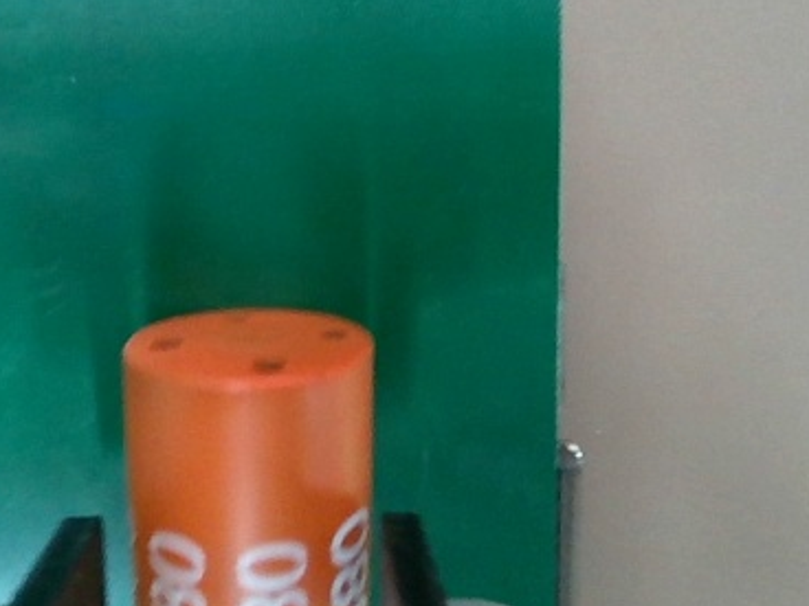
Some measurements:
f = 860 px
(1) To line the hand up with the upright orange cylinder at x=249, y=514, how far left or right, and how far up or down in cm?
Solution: right by 0.3 centimeters / up by 2.1 centimeters
